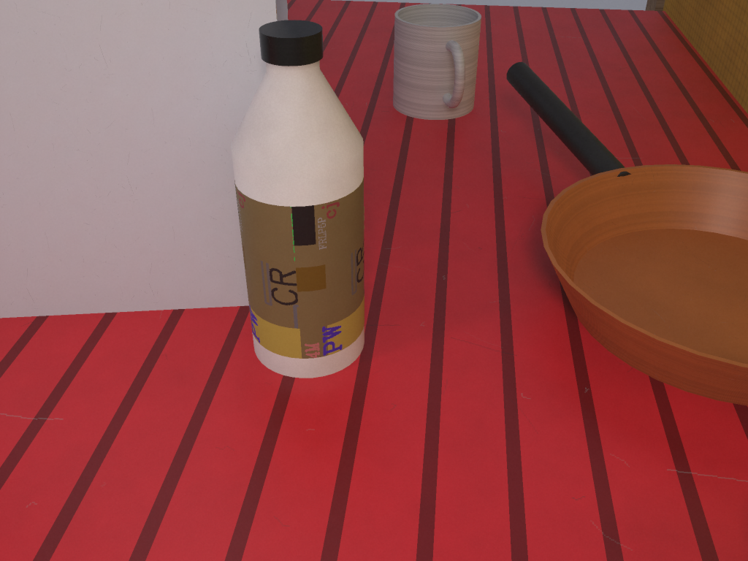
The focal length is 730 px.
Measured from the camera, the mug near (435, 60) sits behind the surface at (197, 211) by twenty-seven centimetres.
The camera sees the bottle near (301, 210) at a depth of thirty-six centimetres.
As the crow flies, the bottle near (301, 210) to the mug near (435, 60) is forty centimetres.
